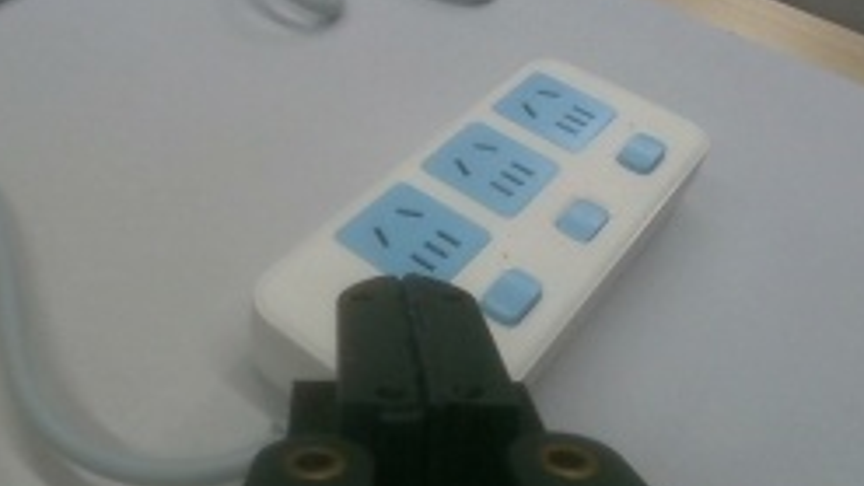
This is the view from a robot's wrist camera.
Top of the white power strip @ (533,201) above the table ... 3.2 cm
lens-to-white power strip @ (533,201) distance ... 22.9 cm
